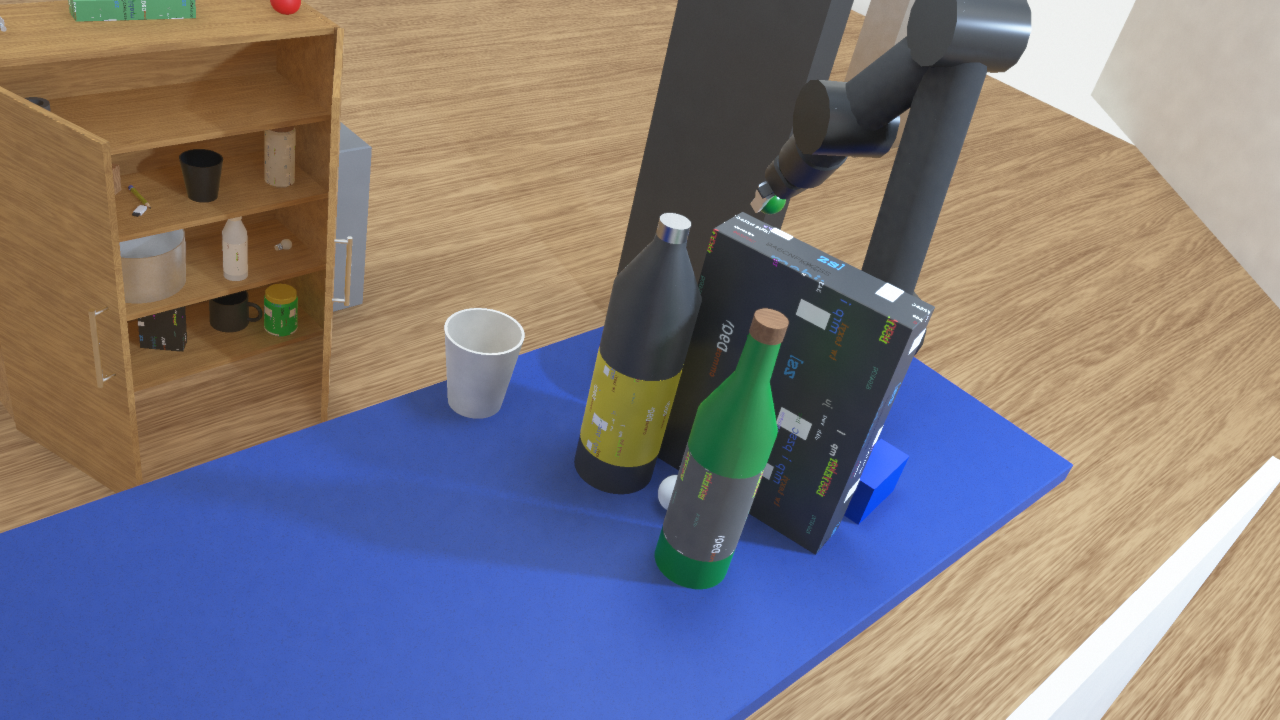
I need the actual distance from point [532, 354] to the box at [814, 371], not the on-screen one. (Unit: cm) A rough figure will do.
Approximately 41 cm

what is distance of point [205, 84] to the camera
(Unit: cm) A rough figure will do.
Approximately 231 cm

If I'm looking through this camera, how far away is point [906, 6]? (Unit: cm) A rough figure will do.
Approximately 394 cm

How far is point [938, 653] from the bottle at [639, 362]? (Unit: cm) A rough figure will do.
Approximately 148 cm

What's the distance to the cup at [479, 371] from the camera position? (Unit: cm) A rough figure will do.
Approximately 113 cm

